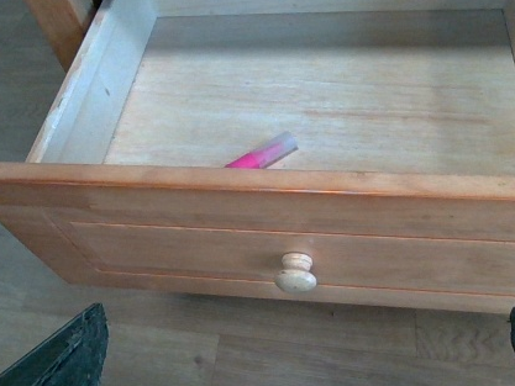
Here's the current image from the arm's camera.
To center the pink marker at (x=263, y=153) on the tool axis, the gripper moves 0.6 centimetres to the left and 8.4 centimetres down.
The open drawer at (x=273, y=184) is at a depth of 23.8 centimetres.
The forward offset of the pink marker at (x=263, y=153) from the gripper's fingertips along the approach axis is 27.0 centimetres.
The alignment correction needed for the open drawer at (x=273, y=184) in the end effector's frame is 0.2 centimetres to the left and 4.0 centimetres down.
